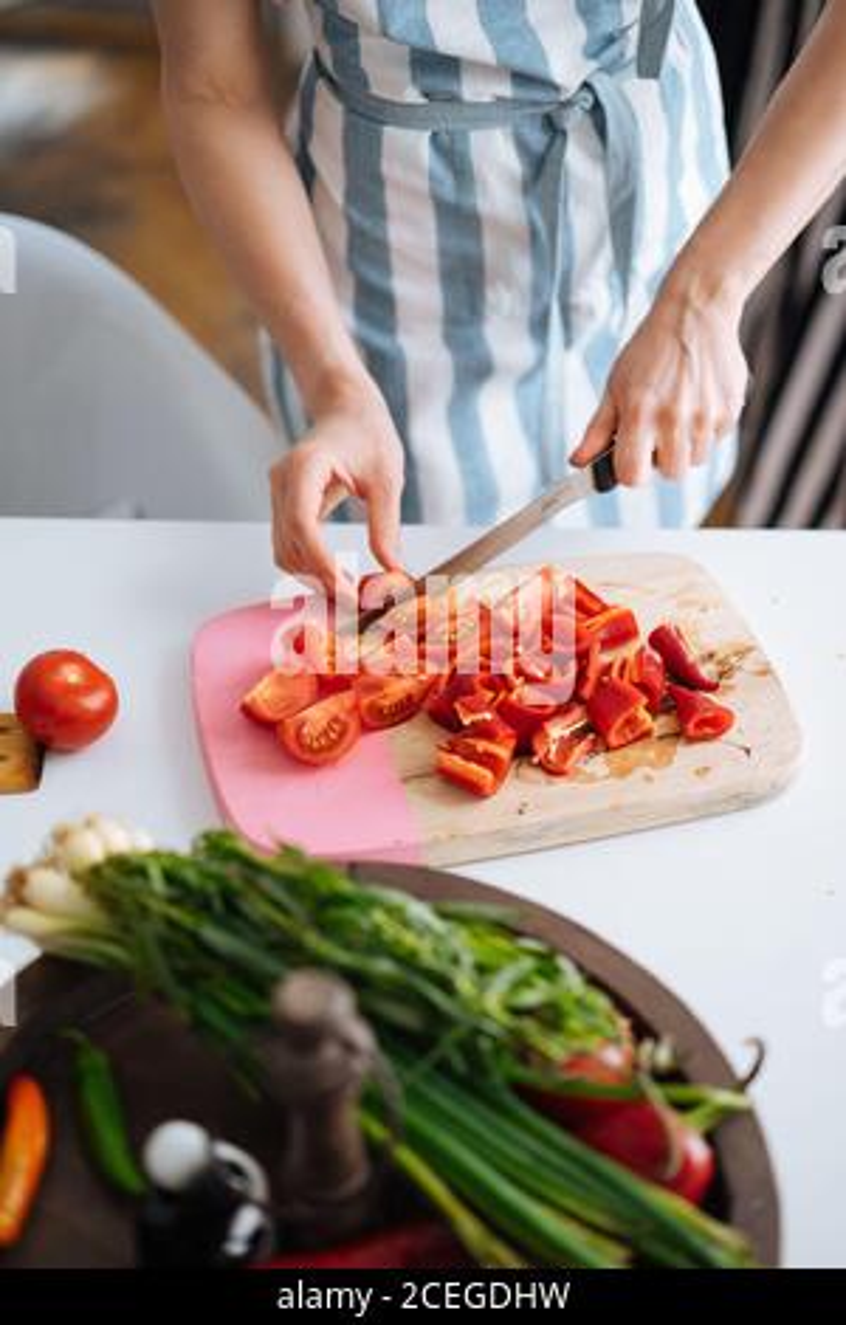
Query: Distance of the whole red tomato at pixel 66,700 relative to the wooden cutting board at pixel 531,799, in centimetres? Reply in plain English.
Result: The real-world distance between the wooden cutting board at pixel 531,799 and the whole red tomato at pixel 66,700 is approximately 29.5 cm.
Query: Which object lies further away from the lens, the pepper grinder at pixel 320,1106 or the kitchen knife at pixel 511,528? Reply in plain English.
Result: Of the pepper grinder at pixel 320,1106 and the kitchen knife at pixel 511,528, the more remote from the camera is the kitchen knife.
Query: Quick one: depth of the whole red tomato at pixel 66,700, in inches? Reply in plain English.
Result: Looking through the camera, the whole red tomato at pixel 66,700 is about 66.4 in away.
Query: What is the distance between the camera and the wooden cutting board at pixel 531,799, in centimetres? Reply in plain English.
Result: From where the picture was taken, the wooden cutting board at pixel 531,799 is about 166.6 cm away.
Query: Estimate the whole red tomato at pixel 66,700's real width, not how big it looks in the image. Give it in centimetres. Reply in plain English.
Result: The whole red tomato at pixel 66,700 is roughly 6.4 cm across.
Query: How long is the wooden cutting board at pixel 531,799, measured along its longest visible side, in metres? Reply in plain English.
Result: Along its longest axis, the wooden cutting board at pixel 531,799 measures 0.362 m.
